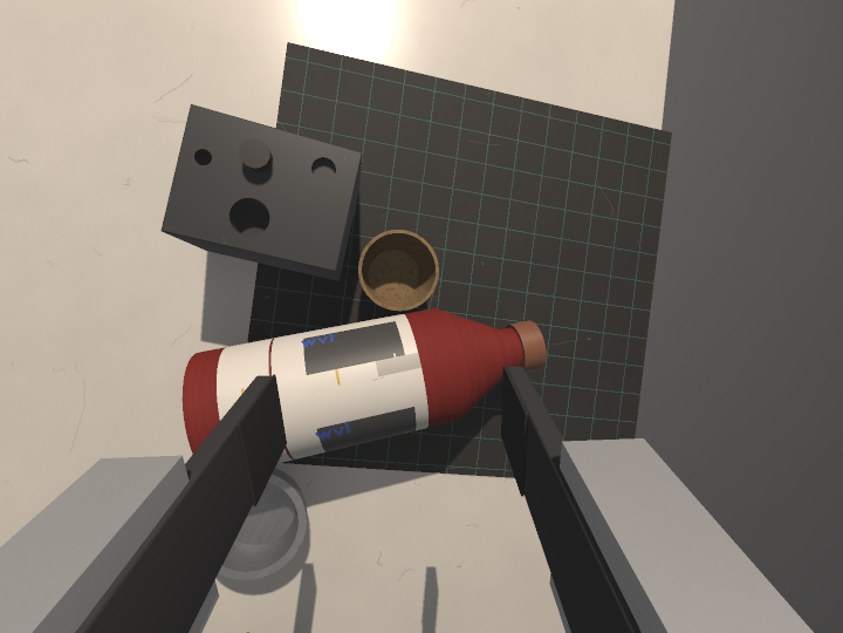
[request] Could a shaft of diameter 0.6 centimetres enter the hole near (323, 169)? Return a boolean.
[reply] true
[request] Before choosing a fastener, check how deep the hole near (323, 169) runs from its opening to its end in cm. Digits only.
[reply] 0.4
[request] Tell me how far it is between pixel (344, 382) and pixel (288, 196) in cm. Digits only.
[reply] 9.3
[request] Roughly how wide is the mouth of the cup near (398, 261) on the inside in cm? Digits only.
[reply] 4.2
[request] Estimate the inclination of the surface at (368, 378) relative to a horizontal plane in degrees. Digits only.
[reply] 11
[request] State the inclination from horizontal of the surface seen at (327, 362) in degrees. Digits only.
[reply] 32
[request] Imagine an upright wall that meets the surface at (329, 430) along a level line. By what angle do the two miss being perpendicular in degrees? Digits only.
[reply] 29
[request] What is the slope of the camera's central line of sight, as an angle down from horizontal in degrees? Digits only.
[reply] 80
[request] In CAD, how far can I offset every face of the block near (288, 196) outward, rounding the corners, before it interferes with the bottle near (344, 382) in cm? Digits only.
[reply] 2.7
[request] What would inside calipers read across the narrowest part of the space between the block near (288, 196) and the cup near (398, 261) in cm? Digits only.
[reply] 1.0
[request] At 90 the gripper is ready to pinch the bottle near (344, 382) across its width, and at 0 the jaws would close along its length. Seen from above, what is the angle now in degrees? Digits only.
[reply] 8
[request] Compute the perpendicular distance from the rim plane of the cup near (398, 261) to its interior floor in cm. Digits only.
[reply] 3.0
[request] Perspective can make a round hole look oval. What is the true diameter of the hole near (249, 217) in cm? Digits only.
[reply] 1.8
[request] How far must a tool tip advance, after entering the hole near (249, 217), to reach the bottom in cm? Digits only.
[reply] 1.3
